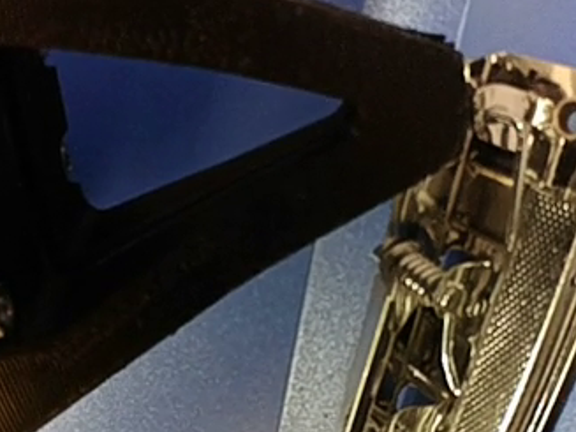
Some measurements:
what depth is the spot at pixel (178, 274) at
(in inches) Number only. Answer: 2.7
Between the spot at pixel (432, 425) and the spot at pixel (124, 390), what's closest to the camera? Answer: spot at pixel (432, 425)
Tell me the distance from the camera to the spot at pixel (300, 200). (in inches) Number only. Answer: 2.7
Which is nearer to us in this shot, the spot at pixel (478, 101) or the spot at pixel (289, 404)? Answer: spot at pixel (478, 101)
